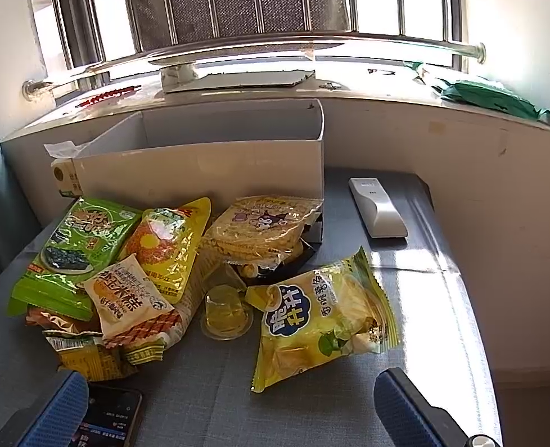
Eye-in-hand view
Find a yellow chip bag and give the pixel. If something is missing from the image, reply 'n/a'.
(320, 320)
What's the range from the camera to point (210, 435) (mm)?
201
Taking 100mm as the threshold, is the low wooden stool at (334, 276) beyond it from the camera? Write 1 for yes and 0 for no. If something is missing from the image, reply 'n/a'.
n/a
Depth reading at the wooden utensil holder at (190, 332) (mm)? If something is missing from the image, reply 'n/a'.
n/a
